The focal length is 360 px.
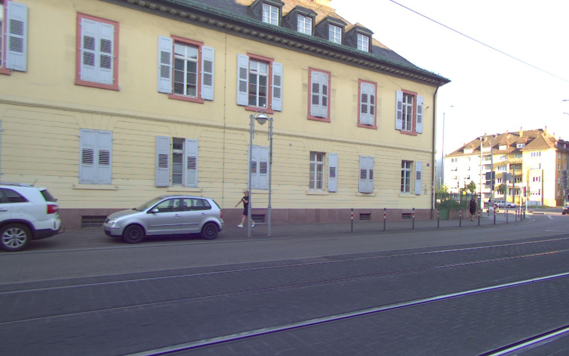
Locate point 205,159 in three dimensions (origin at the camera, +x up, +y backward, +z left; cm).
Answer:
(77, -1619, 353)

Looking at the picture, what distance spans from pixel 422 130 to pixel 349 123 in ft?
20.4

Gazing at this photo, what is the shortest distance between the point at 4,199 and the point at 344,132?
15.7 meters

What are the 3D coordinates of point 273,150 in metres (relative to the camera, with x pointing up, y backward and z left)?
(1.30, -18.02, 0.57)

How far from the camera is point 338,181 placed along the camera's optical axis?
2013 cm

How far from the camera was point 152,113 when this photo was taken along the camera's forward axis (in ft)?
49.2

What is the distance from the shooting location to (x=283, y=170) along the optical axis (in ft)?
60.0

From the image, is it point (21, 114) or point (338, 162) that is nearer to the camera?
point (21, 114)

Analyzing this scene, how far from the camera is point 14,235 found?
30.5 ft

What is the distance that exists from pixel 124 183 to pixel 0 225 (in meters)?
5.46

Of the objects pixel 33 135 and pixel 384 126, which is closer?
pixel 33 135

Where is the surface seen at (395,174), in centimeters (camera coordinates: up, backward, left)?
(18, -2251, -688)

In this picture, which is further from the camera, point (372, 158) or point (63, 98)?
point (372, 158)

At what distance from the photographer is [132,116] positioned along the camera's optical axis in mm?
14632

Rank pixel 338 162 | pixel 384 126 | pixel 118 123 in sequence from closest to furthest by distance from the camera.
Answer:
pixel 118 123
pixel 338 162
pixel 384 126

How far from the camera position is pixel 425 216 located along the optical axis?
2337 centimetres

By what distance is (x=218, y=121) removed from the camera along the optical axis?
16491 millimetres

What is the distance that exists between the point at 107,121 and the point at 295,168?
8.90m

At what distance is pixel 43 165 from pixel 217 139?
22.4ft

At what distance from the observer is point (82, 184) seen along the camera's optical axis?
44.8 ft

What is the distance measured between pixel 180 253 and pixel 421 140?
19252 mm

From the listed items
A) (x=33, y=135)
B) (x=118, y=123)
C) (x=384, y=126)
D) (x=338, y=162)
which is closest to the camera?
(x=33, y=135)

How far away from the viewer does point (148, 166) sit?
1494cm
